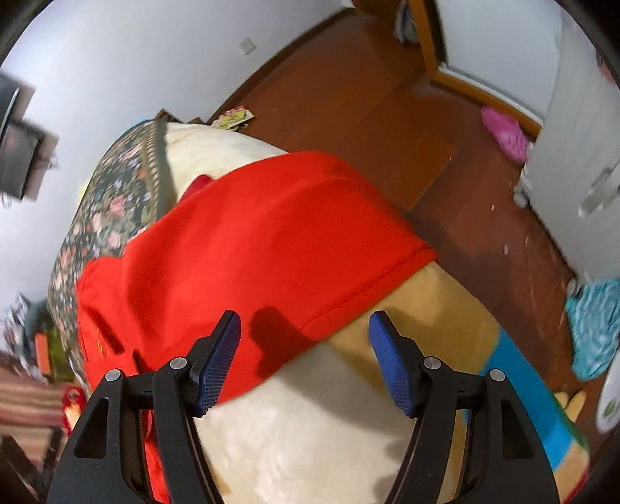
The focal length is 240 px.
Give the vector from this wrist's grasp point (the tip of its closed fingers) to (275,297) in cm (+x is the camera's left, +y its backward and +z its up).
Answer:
(1.7, -0.2, 1.3)

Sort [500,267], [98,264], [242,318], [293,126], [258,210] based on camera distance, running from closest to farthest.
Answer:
[242,318] < [258,210] < [98,264] < [500,267] < [293,126]

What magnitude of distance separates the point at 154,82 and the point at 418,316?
1.428m

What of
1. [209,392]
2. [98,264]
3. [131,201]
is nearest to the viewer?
[209,392]

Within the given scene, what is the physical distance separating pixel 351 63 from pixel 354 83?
7.66 inches

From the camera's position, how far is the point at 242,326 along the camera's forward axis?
0.443ft

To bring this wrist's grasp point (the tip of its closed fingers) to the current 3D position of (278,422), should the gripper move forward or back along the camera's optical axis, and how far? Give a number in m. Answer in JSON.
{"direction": "back", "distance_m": 0.021}

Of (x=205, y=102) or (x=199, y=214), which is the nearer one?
(x=199, y=214)

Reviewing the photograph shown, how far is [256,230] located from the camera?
14.9cm

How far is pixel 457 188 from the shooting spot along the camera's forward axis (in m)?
0.547

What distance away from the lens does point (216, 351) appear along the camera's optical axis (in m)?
0.081

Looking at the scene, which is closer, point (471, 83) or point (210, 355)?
point (210, 355)

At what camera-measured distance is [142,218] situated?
0.343 meters

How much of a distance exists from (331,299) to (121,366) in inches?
9.11

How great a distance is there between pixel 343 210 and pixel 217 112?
1423 millimetres

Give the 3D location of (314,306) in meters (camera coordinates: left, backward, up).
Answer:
(-0.006, -0.124, -0.026)

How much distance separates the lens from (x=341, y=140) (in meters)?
0.770

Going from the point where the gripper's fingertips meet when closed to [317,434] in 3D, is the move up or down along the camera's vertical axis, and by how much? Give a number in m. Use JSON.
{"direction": "down", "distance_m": 0.053}

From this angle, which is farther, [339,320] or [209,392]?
[339,320]

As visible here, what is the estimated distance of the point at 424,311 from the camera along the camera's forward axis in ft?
0.361

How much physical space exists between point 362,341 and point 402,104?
88.7 centimetres

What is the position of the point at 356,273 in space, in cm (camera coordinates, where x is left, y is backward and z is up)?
(-2.8, -12.7, -0.9)

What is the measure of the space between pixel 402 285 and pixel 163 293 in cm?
17.7

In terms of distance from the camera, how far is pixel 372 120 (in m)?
0.729

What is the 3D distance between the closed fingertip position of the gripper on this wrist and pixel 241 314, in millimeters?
39

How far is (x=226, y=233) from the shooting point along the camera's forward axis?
6.36 inches

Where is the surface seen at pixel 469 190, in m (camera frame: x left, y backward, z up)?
(-0.459, -0.529, 0.184)
